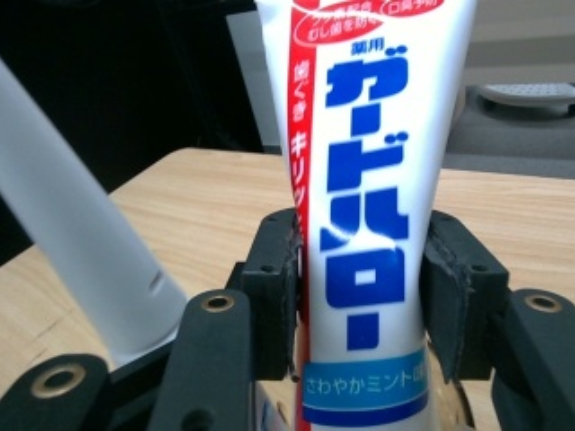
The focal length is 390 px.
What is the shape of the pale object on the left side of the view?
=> It is long and straight, like a bar, with a rounded end.
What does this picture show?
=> It shows a robot gripper holding a tube printed with Japanese text above a wood-grain surface.
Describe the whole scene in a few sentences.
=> A black gripper holds an upright white tube with large blue Japanese lettering and a red strip along its side. Behind it is a light wood-grain surface, with a pale bar-like object on the left. The background has a dark area on the left and grey surfaces on the right.
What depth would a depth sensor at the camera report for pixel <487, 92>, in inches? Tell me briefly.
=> Depth: 61.4 in.
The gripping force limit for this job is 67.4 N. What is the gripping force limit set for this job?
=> The gripping force limit is 67.4 N.
